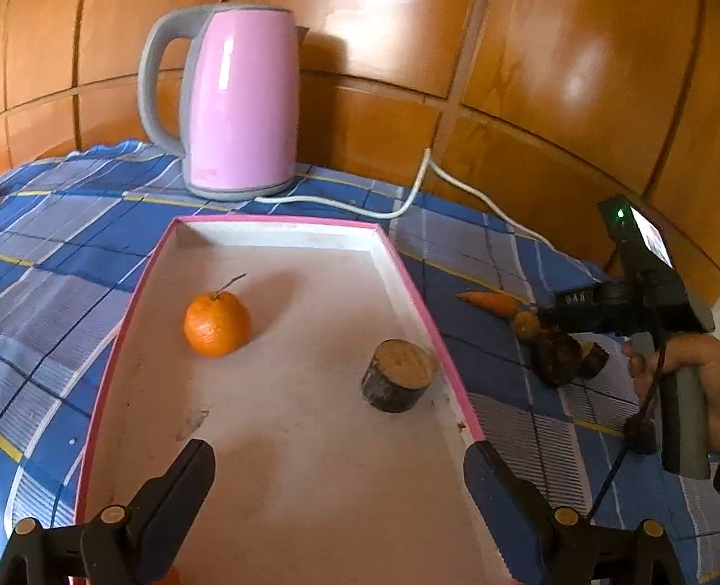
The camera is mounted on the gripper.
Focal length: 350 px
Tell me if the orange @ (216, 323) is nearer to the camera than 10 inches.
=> Yep.
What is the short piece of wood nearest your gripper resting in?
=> It is resting in the shallow tray.
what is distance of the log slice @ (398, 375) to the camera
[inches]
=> Approximately 6.9 inches.
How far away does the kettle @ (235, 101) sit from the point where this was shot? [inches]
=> Approximately 12.2 inches.
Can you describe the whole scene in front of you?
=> A shallow white tray with a pink rim lies on a blue checked cloth, holding an orange fruit with a stem and a short piece of log. Behind it stands a pink kettle with a white cord, against a brown panelled wall. On the right, a hand holds another dark gripper device near a carrot and some small round and dark objects.
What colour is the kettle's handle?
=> Grey.
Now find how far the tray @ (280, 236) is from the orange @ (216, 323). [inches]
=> Approximately 5.5 inches.
